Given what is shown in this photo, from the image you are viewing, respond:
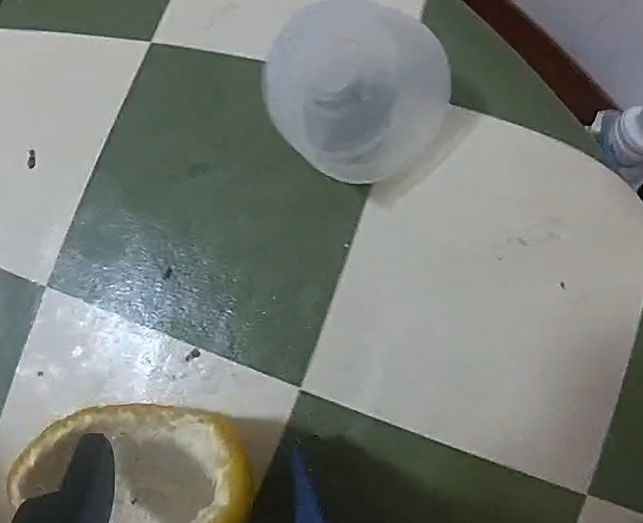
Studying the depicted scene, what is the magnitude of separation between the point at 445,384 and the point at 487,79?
0.077 metres

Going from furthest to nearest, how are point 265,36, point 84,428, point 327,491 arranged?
point 265,36 > point 84,428 > point 327,491

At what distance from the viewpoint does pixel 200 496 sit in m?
0.112

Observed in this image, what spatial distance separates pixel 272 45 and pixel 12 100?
0.083 metres

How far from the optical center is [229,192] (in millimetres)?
138

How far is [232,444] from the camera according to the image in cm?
11.6

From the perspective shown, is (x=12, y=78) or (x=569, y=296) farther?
(x=12, y=78)

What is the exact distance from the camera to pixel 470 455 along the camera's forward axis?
11.8 centimetres

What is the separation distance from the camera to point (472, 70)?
0.457 feet

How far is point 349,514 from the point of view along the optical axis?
9.2 cm

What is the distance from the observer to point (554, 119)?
13.4cm

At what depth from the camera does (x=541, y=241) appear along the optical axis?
127 mm

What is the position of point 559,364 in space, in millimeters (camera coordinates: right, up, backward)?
(56, -22, -121)

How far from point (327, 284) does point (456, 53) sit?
0.232 ft

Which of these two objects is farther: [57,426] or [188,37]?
[188,37]

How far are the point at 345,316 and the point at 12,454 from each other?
95mm

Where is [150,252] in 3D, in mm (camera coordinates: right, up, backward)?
(-42, 2, -136)

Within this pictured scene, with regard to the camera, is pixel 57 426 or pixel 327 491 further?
pixel 57 426

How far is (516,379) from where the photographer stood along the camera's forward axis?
4.76 inches

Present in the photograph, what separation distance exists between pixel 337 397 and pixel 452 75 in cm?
8.5

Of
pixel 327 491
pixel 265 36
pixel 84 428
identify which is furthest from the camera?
pixel 265 36

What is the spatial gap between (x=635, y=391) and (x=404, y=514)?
0.203 feet

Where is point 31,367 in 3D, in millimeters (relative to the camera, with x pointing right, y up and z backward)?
(-75, -28, -133)
